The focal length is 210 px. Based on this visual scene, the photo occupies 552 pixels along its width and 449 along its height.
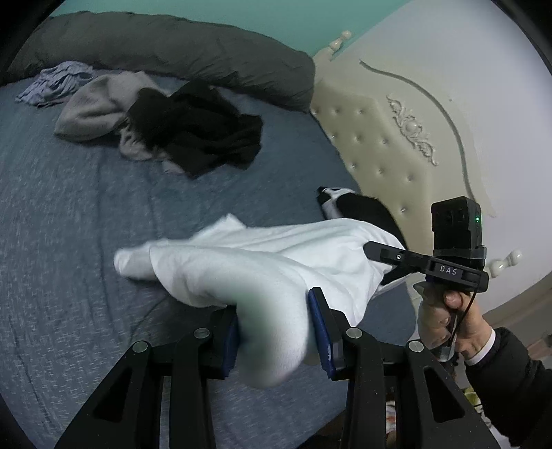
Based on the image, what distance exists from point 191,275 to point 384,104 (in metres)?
1.060

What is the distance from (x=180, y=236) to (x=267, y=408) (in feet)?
1.192

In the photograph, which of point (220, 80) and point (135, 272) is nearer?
point (135, 272)

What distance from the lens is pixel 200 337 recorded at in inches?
3.16

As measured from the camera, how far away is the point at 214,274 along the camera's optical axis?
12.0 cm

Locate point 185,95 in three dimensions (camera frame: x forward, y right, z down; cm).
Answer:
(36.1, -19.6, -30.6)

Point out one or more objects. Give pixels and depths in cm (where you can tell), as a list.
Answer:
- rolled grey duvet [179, 51]
- blue bed [86, 214]
- cream tufted headboard [386, 137]: 79.6 cm
- white garment [276, 255]

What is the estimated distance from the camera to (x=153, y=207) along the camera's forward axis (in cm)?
35.7

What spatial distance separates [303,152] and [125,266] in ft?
2.465

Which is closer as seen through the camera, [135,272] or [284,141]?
[135,272]

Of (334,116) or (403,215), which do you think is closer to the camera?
(403,215)

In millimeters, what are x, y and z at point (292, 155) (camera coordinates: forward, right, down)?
(761, 62, -300)

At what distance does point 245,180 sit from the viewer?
0.547m

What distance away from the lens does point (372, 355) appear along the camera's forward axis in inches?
2.53

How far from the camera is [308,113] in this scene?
3.359 ft

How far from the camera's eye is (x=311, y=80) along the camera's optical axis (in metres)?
0.826

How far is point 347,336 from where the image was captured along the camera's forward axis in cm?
8.1

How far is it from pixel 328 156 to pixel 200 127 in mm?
666
